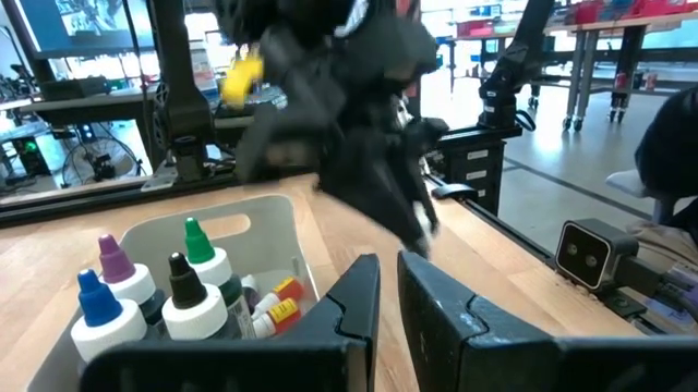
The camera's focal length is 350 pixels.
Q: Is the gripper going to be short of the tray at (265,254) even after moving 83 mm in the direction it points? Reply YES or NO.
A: YES
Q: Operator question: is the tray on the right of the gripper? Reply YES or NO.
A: NO
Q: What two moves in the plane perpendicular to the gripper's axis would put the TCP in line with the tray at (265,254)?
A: left: 94 mm and down: 111 mm
